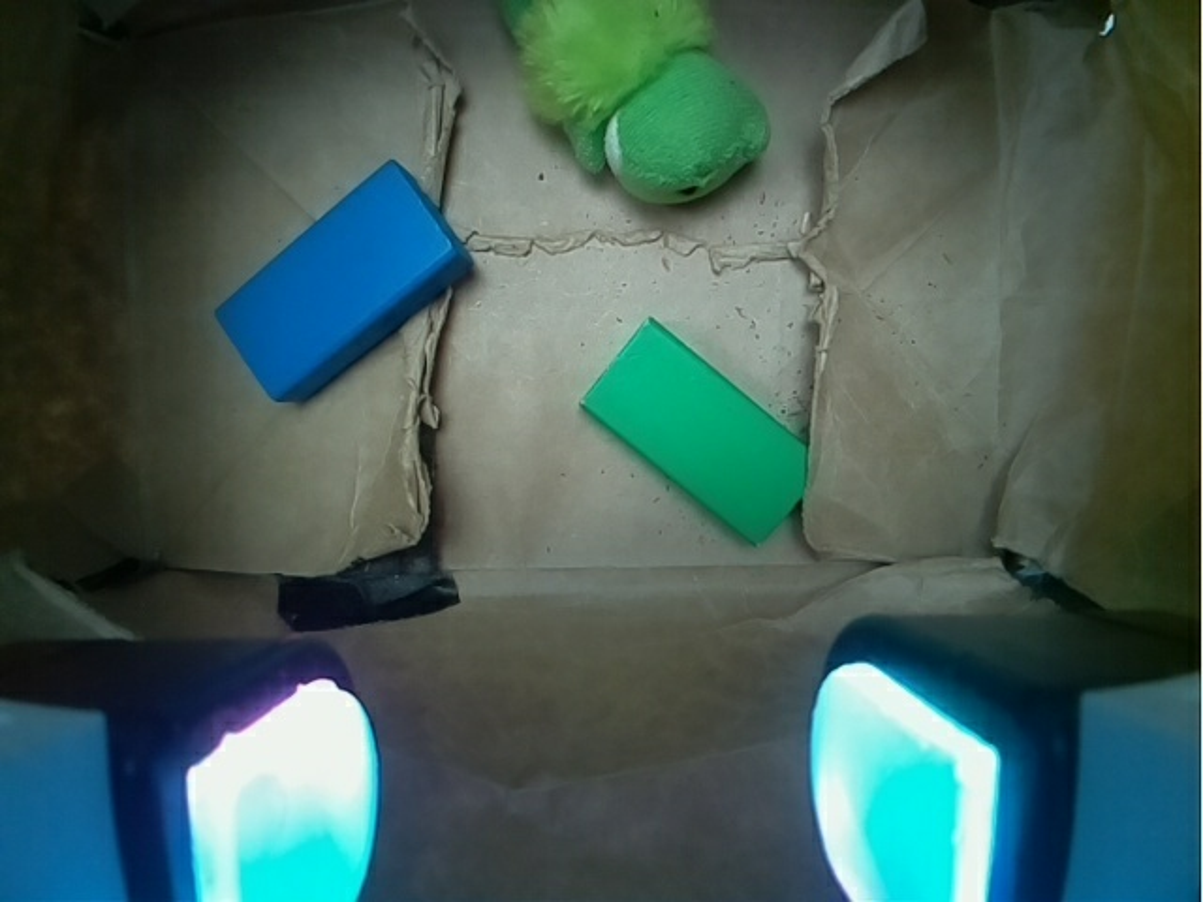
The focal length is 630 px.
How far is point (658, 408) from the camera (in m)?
0.168
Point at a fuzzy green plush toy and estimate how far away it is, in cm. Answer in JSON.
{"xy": [624, 74], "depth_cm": 14.1}
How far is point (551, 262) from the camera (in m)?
0.180
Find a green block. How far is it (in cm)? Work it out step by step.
Location: (662, 399)
Edges: (615, 361), (793, 506)
Apparent span = √((793 - 615)² + (506 - 361)²) = 230 px
Actual span ≈ 6.2 cm
Depth = focal length · actual span / apparent span = 630 · 6.2 / 230 = 17.0 cm
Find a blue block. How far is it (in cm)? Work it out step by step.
Location: (382, 254)
Edges: (245, 362), (437, 210)
Apparent span = √((437 - 245)² + (362 - 210)²) = 245 px
Actual span ≈ 6.6 cm
Depth = focal length · actual span / apparent span = 630 · 6.6 / 245 = 17.0 cm
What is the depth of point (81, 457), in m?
0.173
